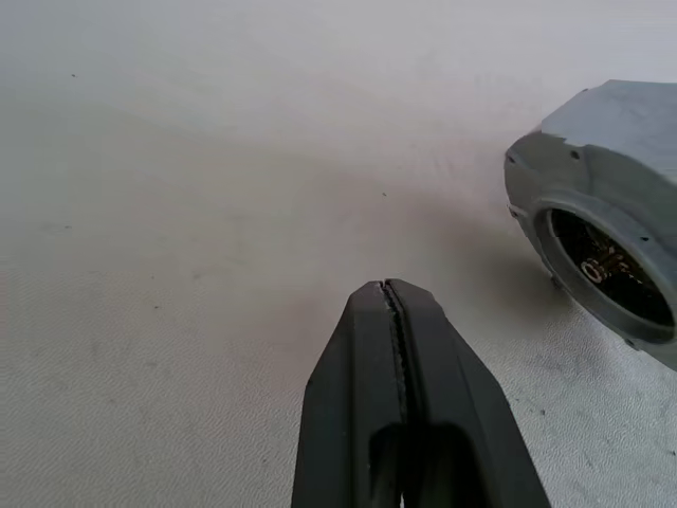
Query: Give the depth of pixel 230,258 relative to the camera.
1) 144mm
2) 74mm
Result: 1
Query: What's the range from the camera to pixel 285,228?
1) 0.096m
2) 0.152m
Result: 2
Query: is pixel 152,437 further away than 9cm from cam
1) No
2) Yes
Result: 2
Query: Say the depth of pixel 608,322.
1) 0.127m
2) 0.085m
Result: 1
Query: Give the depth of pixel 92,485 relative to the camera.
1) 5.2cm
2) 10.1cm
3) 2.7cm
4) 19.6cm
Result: 2
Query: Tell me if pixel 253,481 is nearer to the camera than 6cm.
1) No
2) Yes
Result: 1
